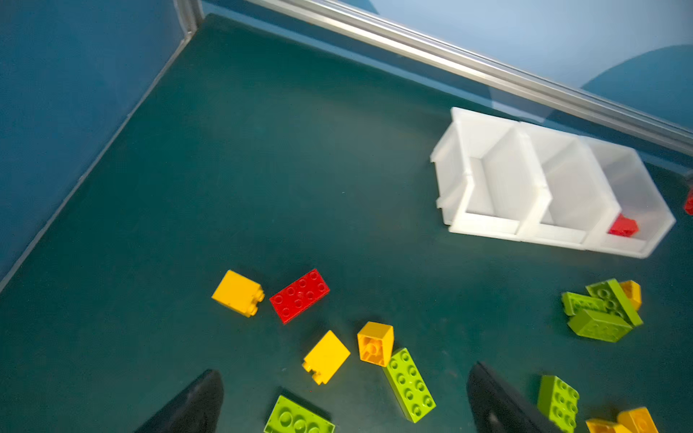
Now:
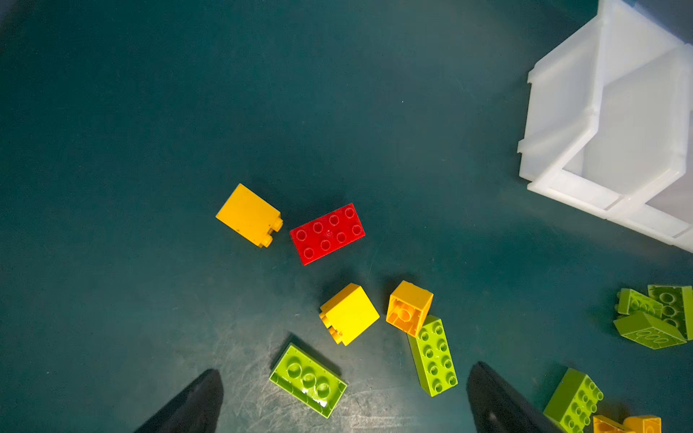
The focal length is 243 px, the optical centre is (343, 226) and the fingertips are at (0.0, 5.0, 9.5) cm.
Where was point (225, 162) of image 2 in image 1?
[217, 257]
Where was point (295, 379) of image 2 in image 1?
[287, 427]
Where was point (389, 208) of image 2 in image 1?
[347, 266]
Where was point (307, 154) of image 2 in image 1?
[278, 240]
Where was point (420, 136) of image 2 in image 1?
[362, 211]
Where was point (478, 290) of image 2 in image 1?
[436, 318]
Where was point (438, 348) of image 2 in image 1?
[409, 374]
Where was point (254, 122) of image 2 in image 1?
[236, 225]
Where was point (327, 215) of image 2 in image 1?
[297, 280]
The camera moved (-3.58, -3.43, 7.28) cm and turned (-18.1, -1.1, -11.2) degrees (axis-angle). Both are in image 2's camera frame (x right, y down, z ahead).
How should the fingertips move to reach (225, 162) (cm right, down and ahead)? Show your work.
Same point in image 1: (217, 257)
Lens distortion: small
Without the rotation = (217, 257) rotated by (18.1, 1.1, 11.2) degrees = (224, 155)
Disparity in y = 155 - 162 = -7 px, too small to triangulate
Depth ≈ 22.1 cm
Right of the camera ≈ -10.7 cm
Down from the camera ≈ -5.5 cm
From the fingertips = (right, down, depth) - fingertips = (-10.7, -5.5, 22.1) - (0.0, 5.0, 9.5) = (-10.7, -10.5, 12.6) cm
Between the fingers? no
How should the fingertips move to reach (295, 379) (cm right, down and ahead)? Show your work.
Same point in image 1: (287, 427)
Lens distortion: small
Without the rotation = (287, 427) rotated by (18.1, 1.1, 11.2) degrees = (276, 311)
Disparity in y = 311 - 379 = -68 px
Pixels from centre = 311 - 226 = 85 px
Depth = (focal length · move down - pixels from centre · move ahead) / disparity = (243 · (-3.43) - 85 · 7.28) / (-68) = (-833.49 - 618.8) / (-68) = -1452.29 / (-68) = 21.4 cm
Right of the camera ≈ -4.2 cm
Down from the camera ≈ 12.6 cm
From the fingertips = (right, down, depth) - fingertips = (-4.2, 12.6, 21.4) - (0.0, 5.0, 9.5) = (-4.2, 7.6, 11.9) cm
Between the fingers? no
